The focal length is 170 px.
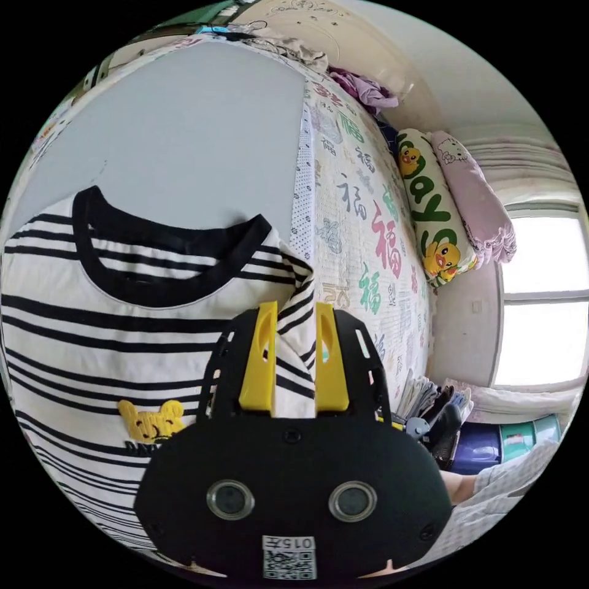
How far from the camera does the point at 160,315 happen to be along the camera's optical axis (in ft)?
0.363

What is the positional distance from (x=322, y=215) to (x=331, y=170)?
0.425 ft

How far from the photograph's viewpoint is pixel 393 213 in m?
0.473

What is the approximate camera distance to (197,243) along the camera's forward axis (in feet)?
0.429

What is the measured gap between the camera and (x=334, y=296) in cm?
25.4

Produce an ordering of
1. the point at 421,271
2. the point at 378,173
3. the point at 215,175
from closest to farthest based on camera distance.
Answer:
the point at 215,175
the point at 378,173
the point at 421,271

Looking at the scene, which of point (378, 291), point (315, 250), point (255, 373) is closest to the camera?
point (255, 373)

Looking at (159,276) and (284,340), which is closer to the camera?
(159,276)

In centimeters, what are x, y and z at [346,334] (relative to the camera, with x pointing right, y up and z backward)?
(2.8, -1.9, -9.2)

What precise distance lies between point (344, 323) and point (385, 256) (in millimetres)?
362

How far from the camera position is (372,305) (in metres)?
0.327

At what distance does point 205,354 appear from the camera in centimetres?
13.4

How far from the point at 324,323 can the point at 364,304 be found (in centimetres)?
23.3

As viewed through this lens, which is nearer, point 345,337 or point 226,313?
point 345,337

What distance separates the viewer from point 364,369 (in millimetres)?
74

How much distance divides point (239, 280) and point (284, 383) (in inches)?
4.80

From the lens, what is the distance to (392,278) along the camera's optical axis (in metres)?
0.404

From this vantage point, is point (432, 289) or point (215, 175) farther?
point (432, 289)

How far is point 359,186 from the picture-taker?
13.54 inches

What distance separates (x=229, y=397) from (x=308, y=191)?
26.5 cm

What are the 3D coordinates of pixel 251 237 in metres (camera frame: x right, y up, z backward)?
(-0.043, 0.060, -0.155)

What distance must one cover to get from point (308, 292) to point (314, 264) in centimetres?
6.4

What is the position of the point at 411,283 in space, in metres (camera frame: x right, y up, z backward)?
(0.405, 0.058, -0.530)
